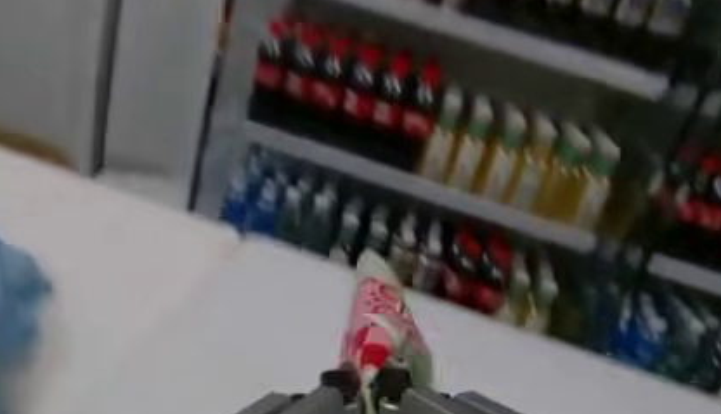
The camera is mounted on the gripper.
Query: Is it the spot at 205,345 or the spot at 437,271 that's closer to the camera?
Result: the spot at 205,345
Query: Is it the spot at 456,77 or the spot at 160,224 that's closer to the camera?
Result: the spot at 160,224
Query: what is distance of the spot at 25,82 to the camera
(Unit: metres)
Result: 2.1 m
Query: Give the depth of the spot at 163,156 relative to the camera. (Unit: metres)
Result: 2.1 m
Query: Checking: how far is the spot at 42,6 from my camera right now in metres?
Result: 2.0 m
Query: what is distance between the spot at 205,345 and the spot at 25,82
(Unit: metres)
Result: 2.0 m
